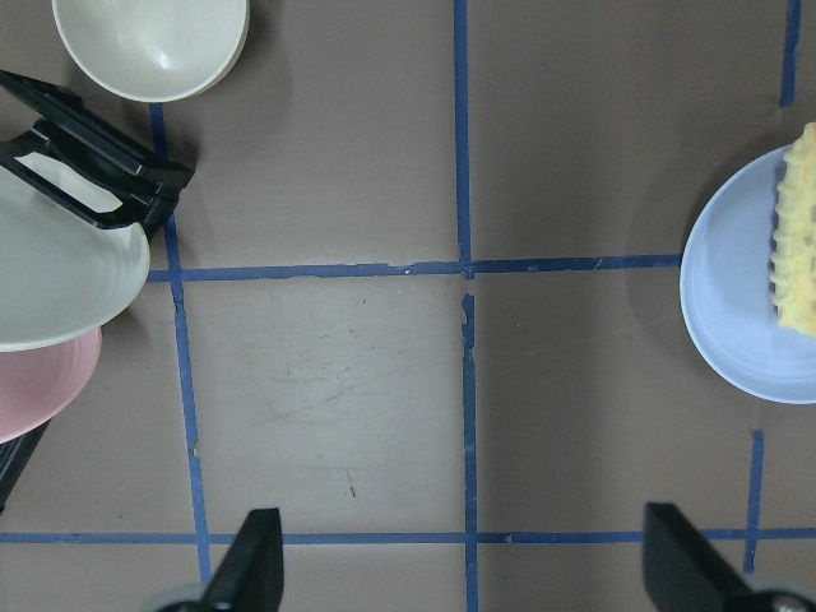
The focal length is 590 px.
Measured from the camera, the bowl at (148, 50) is 0.453 metres away.
For pointing at the bowl at (148, 50), the required shift in the wrist image is up.
The lateral shift required before the jaws line up with the bowl at (148, 50) is 0.217 metres to the left.
